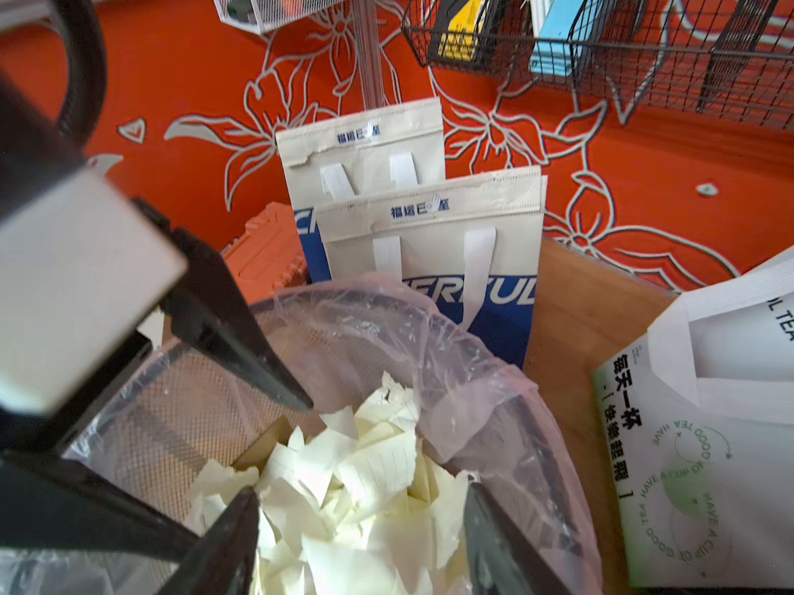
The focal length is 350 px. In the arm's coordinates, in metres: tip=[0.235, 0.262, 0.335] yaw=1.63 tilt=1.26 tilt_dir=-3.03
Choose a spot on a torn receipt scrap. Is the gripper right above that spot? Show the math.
Torn receipt scrap: pixel (329, 479)
Spot straight below the gripper: (397, 584)
Gap right in the image: about -0.049 m
Gap up in the image: about 0.066 m
Image right, in the arm's axes = (cos(yaw), sin(yaw)) = (cos(1.63), sin(1.63)) = (-0.059, 0.998)
Image up, in the arm's axes = (-sin(yaw), cos(yaw)) = (-0.998, -0.059)
Move = gap right * image right + gap up * image up = -0.049 * (-0.059, 0.998) + 0.066 * (-0.998, -0.059) = (-0.063, -0.053) m
New position = tip + move = (0.235, 0.262) + (-0.063, -0.053) = (0.172, 0.209) m
Length of the move = sqrt((-0.063)^2 + (-0.053)^2) = 0.082 m
Lined up (within 0.02 m)? 0.082 >= 0.02, so no
